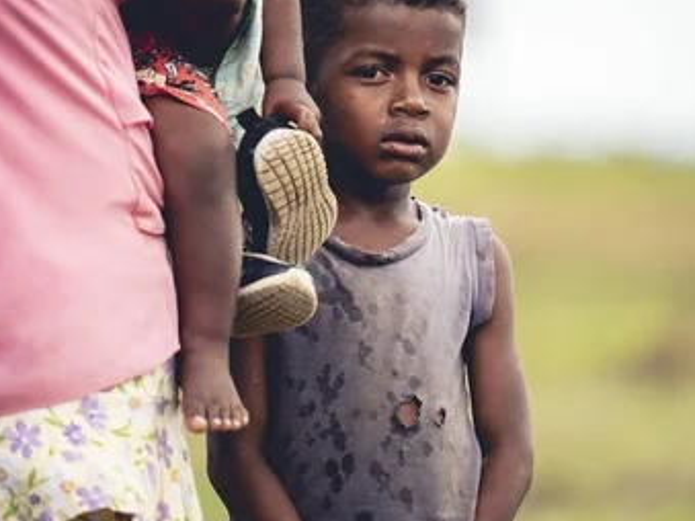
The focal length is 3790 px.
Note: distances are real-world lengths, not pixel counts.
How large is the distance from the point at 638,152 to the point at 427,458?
1983 cm

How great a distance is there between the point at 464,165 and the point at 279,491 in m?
18.7

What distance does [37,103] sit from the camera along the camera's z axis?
4.72m

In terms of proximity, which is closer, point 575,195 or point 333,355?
point 333,355

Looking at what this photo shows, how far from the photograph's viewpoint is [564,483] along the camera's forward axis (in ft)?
46.7

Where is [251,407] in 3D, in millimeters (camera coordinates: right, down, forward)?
(-148, 225, 5814)

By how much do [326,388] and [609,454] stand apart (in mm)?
9605

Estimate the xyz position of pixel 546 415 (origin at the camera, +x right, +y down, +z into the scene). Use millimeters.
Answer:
(861, 670, 16401)

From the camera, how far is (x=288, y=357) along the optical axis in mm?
5892

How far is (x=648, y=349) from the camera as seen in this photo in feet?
61.5

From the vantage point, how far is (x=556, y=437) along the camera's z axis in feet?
51.6

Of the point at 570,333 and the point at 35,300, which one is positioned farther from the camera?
the point at 570,333

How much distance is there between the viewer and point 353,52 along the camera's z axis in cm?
598

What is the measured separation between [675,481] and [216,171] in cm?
963

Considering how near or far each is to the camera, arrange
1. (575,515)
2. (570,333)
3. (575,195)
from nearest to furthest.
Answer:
(575,515), (570,333), (575,195)

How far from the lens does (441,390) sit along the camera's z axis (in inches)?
234

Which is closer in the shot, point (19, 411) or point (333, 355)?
point (19, 411)

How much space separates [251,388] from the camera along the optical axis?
5820mm

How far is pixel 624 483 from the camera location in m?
14.4

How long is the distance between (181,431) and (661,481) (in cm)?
952

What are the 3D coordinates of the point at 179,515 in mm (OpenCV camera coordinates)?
(-219, 333, 4948)

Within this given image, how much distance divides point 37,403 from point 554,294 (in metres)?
16.5

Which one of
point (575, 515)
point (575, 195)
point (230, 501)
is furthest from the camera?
point (575, 195)
